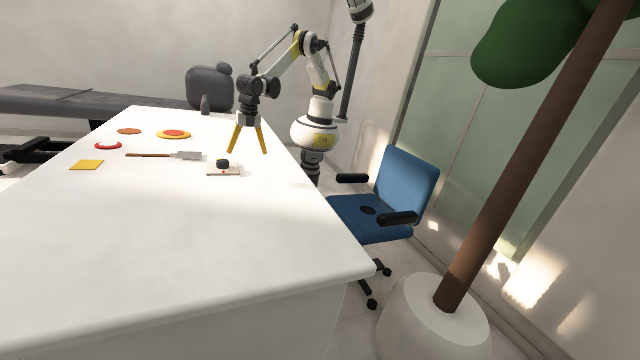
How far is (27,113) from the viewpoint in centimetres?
180.0

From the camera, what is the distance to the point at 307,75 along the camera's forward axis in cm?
348.2

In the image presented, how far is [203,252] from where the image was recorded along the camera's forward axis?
0.569 metres

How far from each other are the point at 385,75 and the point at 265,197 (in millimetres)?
1758

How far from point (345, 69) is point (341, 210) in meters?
2.249

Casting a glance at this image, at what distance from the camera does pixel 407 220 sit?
1155 millimetres

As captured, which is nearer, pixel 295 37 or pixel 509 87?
pixel 509 87

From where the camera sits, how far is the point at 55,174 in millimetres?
758

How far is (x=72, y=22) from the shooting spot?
7.788ft

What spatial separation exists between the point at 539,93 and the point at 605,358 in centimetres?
115.4

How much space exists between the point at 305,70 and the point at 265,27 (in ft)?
2.432

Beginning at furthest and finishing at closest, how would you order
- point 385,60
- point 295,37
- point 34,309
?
point 385,60
point 295,37
point 34,309

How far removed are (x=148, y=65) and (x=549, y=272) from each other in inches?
154.88

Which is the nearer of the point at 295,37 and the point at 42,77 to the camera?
the point at 295,37

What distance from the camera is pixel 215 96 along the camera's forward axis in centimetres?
223.9

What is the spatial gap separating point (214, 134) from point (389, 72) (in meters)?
1.536

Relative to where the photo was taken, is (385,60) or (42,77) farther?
(42,77)

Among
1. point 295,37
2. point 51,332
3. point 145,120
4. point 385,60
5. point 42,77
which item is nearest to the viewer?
point 51,332

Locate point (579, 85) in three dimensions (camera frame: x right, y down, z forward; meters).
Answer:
(0.710, -0.259, 0.637)

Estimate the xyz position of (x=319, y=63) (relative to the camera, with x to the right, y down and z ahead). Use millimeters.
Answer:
(-3, -600, 1199)

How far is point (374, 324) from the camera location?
50.41 inches

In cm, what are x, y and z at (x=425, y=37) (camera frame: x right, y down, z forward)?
(83.0, -112.1, 183.0)

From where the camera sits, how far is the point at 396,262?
176.1 centimetres
